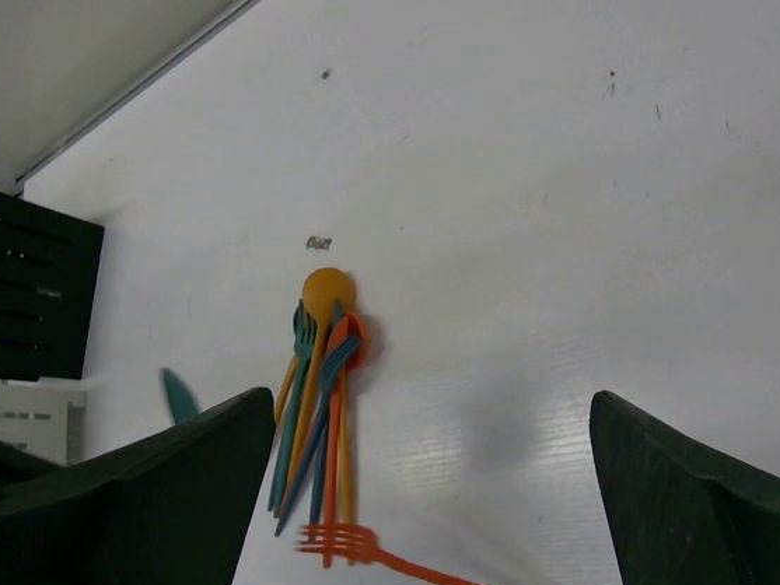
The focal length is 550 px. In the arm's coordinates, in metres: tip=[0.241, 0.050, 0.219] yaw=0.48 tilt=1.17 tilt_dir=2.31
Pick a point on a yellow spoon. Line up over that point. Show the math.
Yellow spoon: pixel (328, 286)
Spot straight below the gripper: (623, 432)
Gap right in the picture ≈ -0.212 m
Gap up in the picture ≈ 0.115 m
Picture right, in the arm's axes = (cos(yaw), sin(yaw)) = (cos(0.48), sin(0.48)) = (0.887, 0.462)
Picture up, in the arm's axes = (-sin(yaw), cos(yaw)) = (-0.462, 0.887)
Move = gap right × picture right + gap up × picture up = -0.212 × (0.887, 0.462) + 0.115 × (-0.462, 0.887) = (-0.241, 0.004) m
Target = tip + move = (0.241, 0.050) + (-0.241, 0.004) = (0.000, 0.054) m
Distance to move = √((-0.241)² + 0.004²) = 0.241 m
Lined up before the move (within 0.02 m)? 0.241 ≥ 0.02, so no
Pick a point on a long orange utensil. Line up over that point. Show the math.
Long orange utensil: pixel (343, 539)
Spot straight below the gripper: (623, 432)
Gap right in the picture ≈ -0.207 m
Gap up in the picture ≈ -0.074 m
Picture right, in the arm's axes = (cos(yaw), sin(yaw)) = (cos(0.48), sin(0.48)) = (0.887, 0.462)
Picture up, in the arm's axes = (-sin(yaw), cos(yaw)) = (-0.462, 0.887)
Move = gap right × picture right + gap up × picture up = -0.207 × (0.887, 0.462) + (-0.074) × (-0.462, 0.887) = (-0.149, -0.161) m
Target = tip + move = (0.241, 0.050) + (-0.149, -0.161) = (0.092, -0.111) m
Distance to move = √((-0.149)² + (-0.161)²) = 0.219 m
Lined up before the move (within 0.02 m)? 0.219 ≥ 0.02, so no
